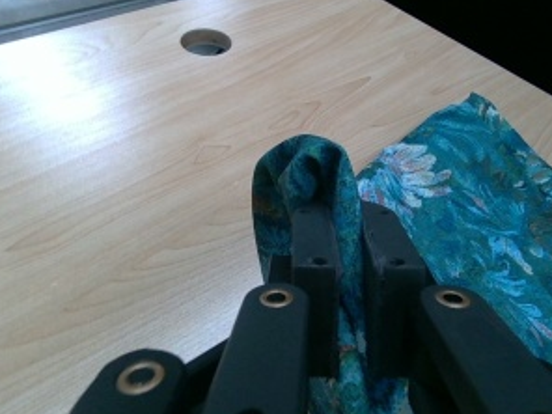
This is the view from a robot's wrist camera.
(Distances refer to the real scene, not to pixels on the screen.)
Now find how far the point at <403, 112> is from the point at <295, 10>.

roughly 20.0cm

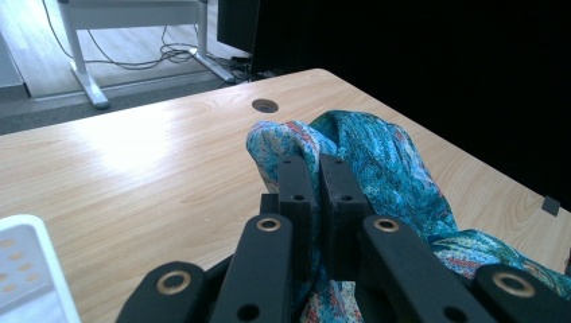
Now find how far the point at <154, 112> is from the point at <182, 137>.

roughly 7.9cm

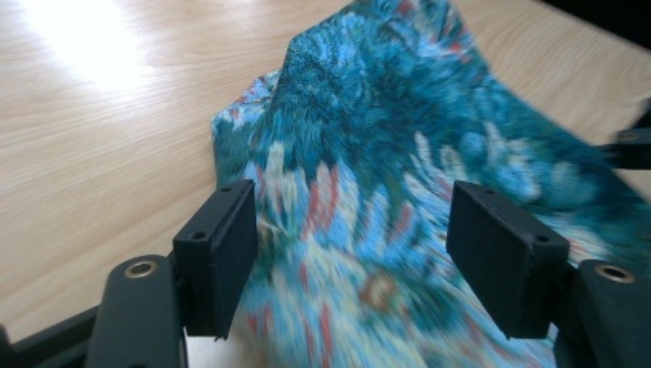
Now find how far the point at <178, 85> is from the point at <80, 62>.

roughly 6.3cm

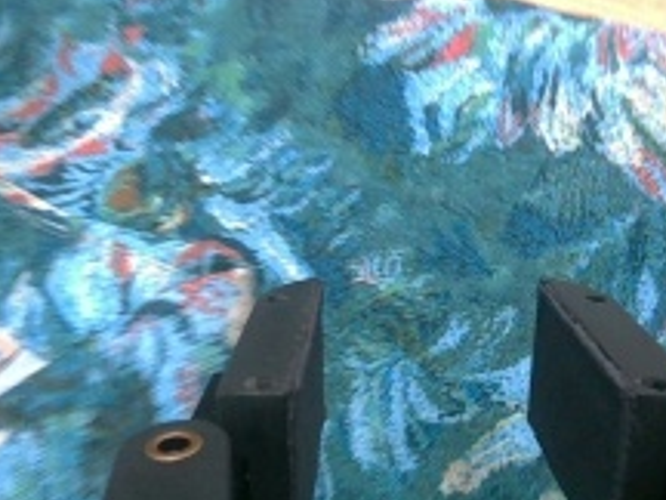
Now find how far the point at <146, 180> is from the point at <621, 189>.

roughly 12.5cm

